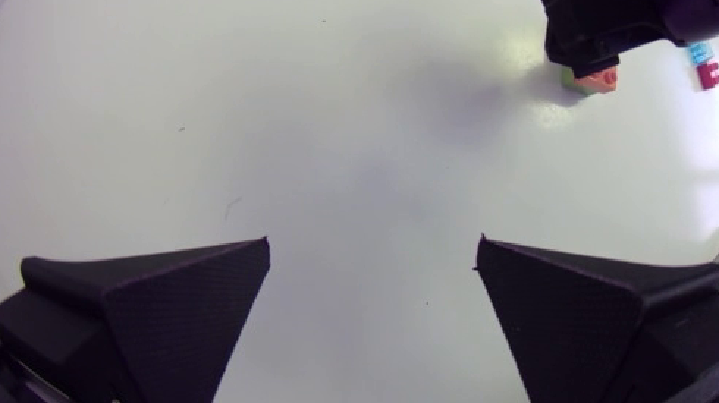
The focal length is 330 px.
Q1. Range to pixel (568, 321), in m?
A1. 0.060 meters

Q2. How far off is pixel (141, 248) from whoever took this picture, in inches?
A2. 10.0 inches

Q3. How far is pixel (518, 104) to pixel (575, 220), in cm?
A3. 10.9 centimeters

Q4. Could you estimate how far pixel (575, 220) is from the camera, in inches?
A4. 9.3 inches

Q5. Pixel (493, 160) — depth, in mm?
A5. 236 millimeters

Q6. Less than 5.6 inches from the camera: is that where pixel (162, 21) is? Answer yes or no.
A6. no

